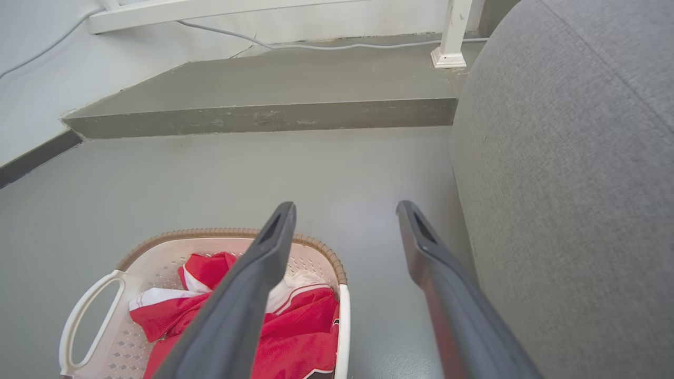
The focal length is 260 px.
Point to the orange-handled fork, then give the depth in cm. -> I can't find the orange-handled fork in this picture.
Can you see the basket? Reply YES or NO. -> YES
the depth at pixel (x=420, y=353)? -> 32.8 centimeters
